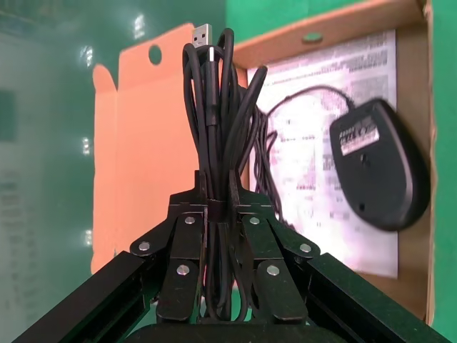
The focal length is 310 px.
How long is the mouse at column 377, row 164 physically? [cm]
10.5 centimeters
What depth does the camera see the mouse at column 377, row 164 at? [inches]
9.7 inches
